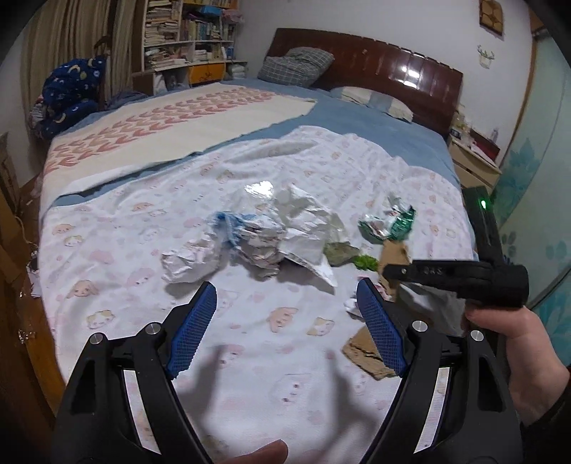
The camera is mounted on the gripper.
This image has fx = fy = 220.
How far away from the viewer does the spot at pixel (x=245, y=346) sit in centimeters? Round it. Leave out the unit. Answer: 15
Is the spot at pixel (x=244, y=67) nearer the camera than the spot at pixel (x=309, y=277) is? Reply YES or NO. Answer: NO
Locate a white cartoon-print sheet and estimate the distance from the camera (centimeters). Answer: (x=271, y=375), 13 centimetres
How far is the dark wooden headboard seen at (x=393, y=68) from me, looking through this camera in centimeters? Round it. Leave out the unit. Answer: 124
